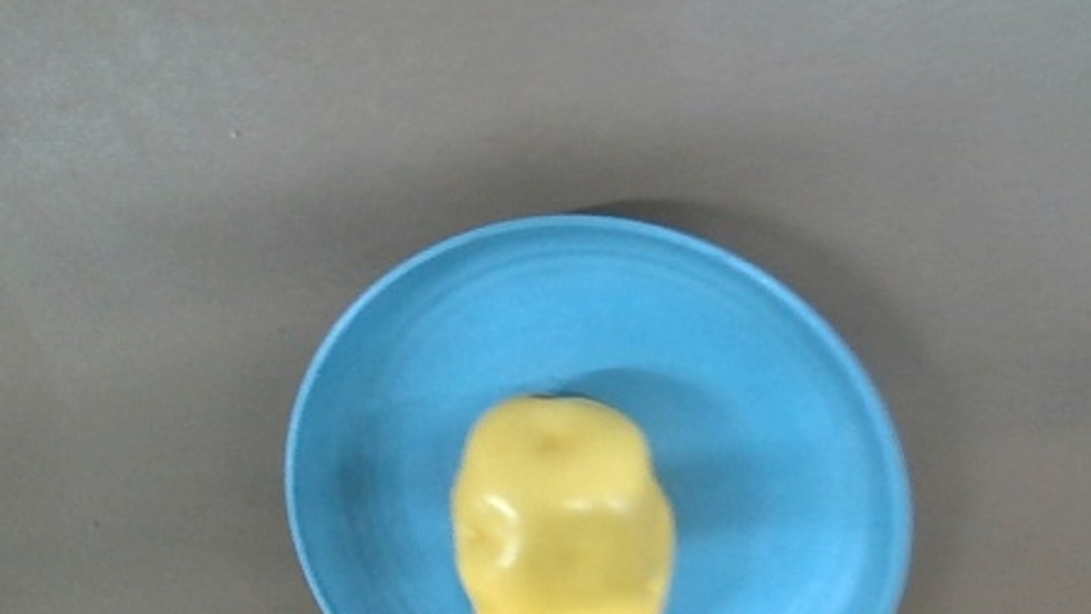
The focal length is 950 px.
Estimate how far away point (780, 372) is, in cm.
28.9
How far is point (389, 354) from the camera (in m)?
0.305
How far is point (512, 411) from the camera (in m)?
0.295
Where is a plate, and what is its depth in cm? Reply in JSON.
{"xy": [792, 421], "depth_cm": 29.5}
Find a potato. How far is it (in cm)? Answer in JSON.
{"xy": [561, 536], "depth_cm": 27.5}
